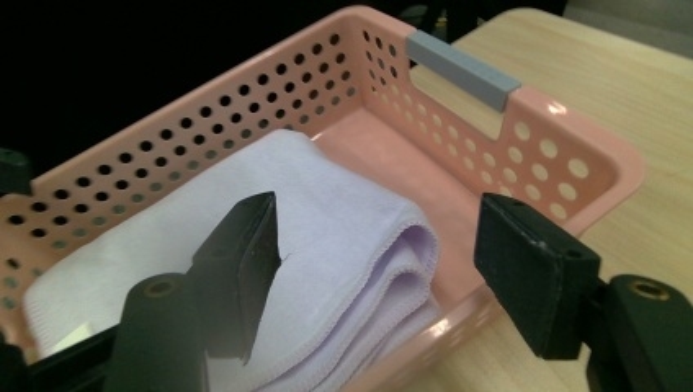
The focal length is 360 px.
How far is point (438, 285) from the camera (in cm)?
20.5
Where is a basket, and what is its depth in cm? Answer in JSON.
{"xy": [525, 147], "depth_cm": 17.2}
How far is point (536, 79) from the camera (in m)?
0.282
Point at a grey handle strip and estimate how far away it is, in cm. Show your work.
Location: (461, 69)
Edge pixels: (453, 81), (467, 54)
Apparent span = sqrt((467 - 453)^2 + (81 - 54)^2) = 30 px
Physical span: about 1.5 cm
Distance from the camera = focal length * physical span / apparent span = 360 * 1.5 / 30 = 18.0 cm
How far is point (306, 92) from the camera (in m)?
0.272
